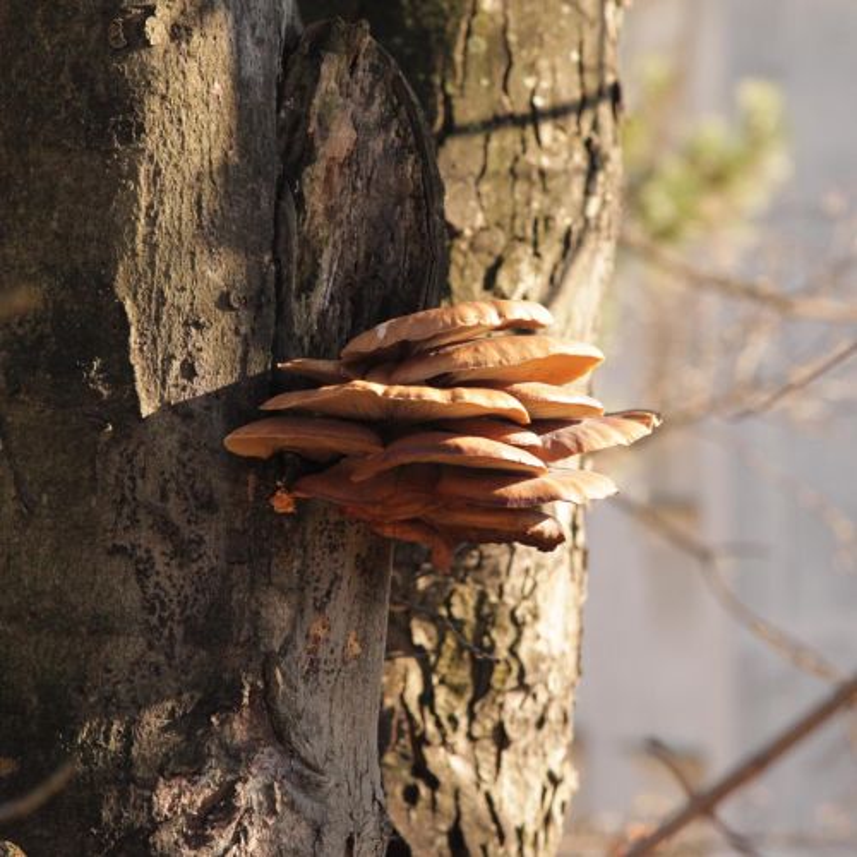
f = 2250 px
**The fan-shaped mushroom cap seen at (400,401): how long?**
3.7 inches

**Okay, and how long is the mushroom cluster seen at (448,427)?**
6.4 inches

